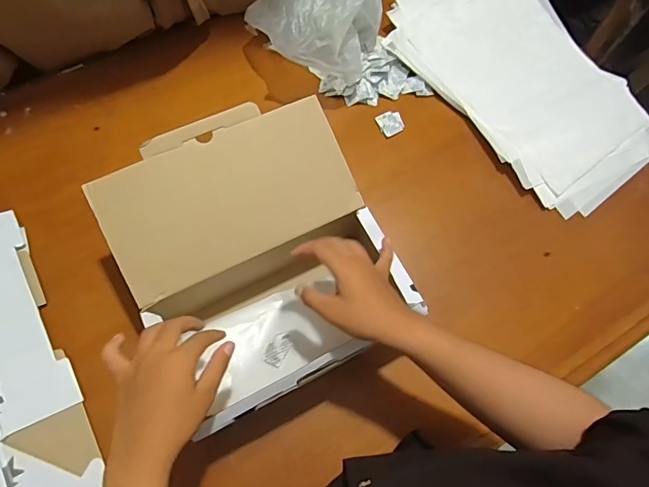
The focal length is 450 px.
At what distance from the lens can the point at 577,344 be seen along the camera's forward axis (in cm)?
60.4

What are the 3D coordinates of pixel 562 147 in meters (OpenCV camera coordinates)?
(0.346, -0.139, 0.655)

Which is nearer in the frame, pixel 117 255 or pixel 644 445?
pixel 644 445

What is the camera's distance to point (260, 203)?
522mm

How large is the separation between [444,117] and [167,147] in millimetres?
420

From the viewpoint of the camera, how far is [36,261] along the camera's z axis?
1.895 ft

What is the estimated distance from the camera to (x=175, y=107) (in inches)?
26.63

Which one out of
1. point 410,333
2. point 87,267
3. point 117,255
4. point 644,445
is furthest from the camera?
point 87,267

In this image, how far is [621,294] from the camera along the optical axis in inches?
24.69

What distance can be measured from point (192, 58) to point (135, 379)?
0.522 metres

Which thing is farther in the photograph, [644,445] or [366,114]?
[366,114]

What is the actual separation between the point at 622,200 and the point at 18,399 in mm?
842

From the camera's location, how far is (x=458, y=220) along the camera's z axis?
65.6 centimetres

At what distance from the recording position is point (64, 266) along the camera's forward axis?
0.580 meters

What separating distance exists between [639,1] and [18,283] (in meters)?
1.536

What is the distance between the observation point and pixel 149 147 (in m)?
0.483

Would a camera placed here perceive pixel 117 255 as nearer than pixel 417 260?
Yes

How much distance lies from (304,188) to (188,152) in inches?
5.32

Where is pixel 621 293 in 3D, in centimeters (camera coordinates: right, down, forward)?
(41.4, 6.9, 62.8)

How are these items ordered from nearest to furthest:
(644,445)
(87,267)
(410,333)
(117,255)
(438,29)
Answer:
(644,445) → (410,333) → (117,255) → (87,267) → (438,29)

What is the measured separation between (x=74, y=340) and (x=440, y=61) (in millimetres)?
658

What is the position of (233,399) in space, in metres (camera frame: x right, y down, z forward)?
(-0.102, 0.175, 0.505)

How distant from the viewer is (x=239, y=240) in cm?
51.6
